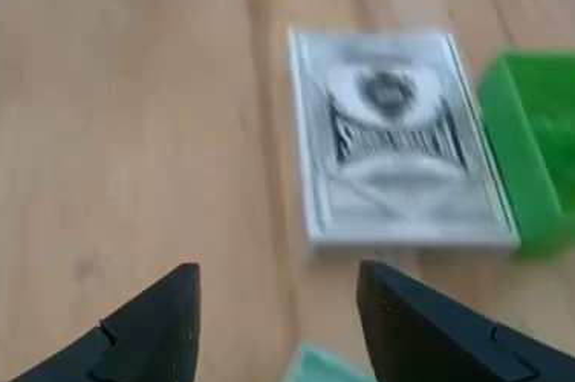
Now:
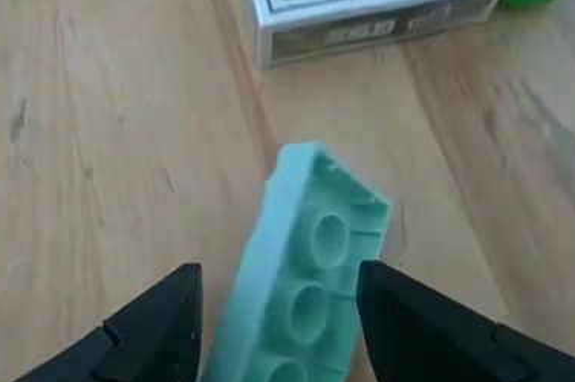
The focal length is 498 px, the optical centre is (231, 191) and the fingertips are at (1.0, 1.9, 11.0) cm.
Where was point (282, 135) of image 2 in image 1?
[306, 330]
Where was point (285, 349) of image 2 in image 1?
out of view
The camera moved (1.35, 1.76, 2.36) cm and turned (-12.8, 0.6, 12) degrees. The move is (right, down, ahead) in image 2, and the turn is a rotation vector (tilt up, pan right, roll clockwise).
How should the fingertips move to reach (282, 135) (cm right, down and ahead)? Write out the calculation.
In image 1: (306, 330)
Lens distortion: small
With the camera's turn undone = (306, 330) rotated by (12.8, -0.6, -12) degrees = (313, 199)
Disparity in y = 199 − 135 = 64 px
Pixels from centre = 199 − 191 = 8 px
Depth = (focal length × move down − pixels from centre × move ahead) ÷ disparity = (498 × 1.76 − 8 × 2.36) ÷ 64 = (876.48 − 18.88) ÷ 64 = 857.6 ÷ 64 = 13.4 cm
Right of the camera = (x − centre x) × depth ÷ focal length = (282 − 231) × 13.4 ÷ 498 = 1.4 cm
Down from the camera = (y − centre y) × depth ÷ focal length = (135 − 191) × 13.4 ÷ 498 = -1.5 cm
From the fingertips = (right, down, depth) − fingertips = (1.4, -1.5, 13.4) − (1.0, 1.9, 11.0) = (0.4, -3.4, 2.4) cm
Between the fingers? no
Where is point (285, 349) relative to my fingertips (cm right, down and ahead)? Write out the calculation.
In image 1: out of view, so can't triangulate
Depth ≈ 10.3 cm
Right of the camera = (x − centre x) × depth ÷ focal length = (285 − 231) × 10.3 ÷ 498 = 1.1 cm
Down from the camera = (y − centre y) × depth ÷ focal length = (349 − 191) × 10.3 ÷ 498 = 3.3 cm
From the fingertips = (right, down, depth) − fingertips = (1.1, 3.3, 10.3) − (1.0, 1.9, 11.0) = (0.1, 1.4, -0.7) cm
Between the fingers? maybe
